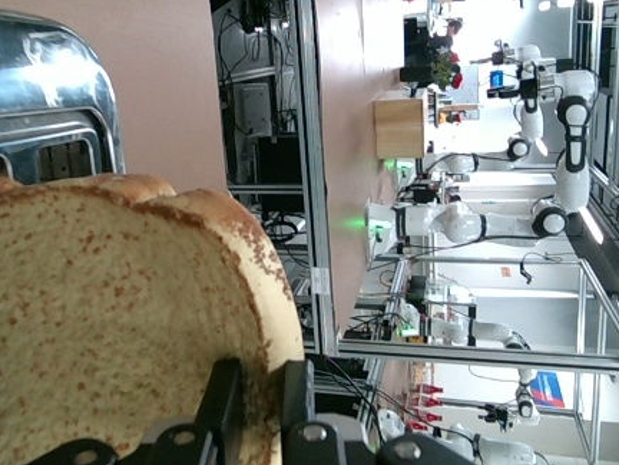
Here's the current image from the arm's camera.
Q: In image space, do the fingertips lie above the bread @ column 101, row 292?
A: no
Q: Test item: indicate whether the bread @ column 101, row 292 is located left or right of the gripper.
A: left
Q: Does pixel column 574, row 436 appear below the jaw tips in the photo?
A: yes
